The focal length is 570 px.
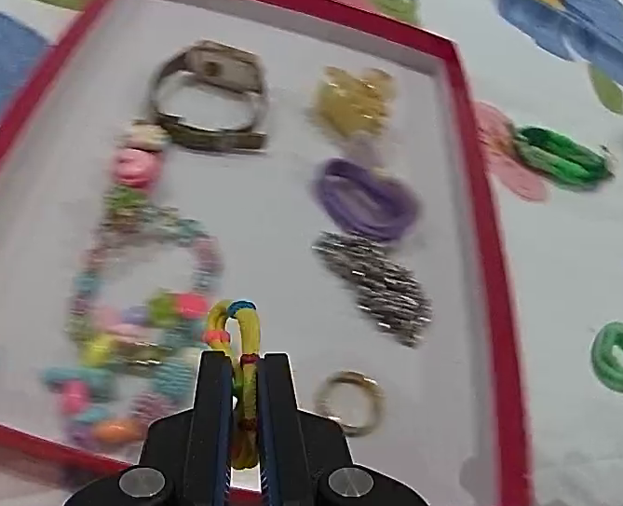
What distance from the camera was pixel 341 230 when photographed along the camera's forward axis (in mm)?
254

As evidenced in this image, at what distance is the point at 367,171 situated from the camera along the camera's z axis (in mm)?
258

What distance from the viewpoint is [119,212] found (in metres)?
0.213

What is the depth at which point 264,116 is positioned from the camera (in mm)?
282

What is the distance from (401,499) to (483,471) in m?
0.139

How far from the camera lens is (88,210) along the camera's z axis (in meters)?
0.213

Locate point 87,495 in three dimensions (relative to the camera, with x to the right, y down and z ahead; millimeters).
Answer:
(-32, 36, 74)

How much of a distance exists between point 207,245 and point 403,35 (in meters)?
0.204

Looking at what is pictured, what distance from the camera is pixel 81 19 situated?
25.2 cm

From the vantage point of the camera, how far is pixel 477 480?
0.648ft

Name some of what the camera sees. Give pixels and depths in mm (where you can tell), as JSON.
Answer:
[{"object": "dark green braided bracelet", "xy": [562, 160]}, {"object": "silver clip", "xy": [375, 283], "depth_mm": 237}, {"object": "multicoloured braided band", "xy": [248, 359]}, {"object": "gold ring", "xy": [350, 403]}, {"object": "purple hair tie", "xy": [365, 193]}, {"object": "yellow clip", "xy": [355, 97], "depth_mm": 279}]

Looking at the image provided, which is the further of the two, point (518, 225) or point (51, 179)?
point (518, 225)

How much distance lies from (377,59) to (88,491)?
1.067 feet

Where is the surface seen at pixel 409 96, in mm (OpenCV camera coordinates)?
(60, -93, 335)

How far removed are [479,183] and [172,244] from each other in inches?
5.85

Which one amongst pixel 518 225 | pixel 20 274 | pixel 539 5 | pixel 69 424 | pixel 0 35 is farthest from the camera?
pixel 539 5

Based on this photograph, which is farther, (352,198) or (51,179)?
(352,198)

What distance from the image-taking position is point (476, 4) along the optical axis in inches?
16.84
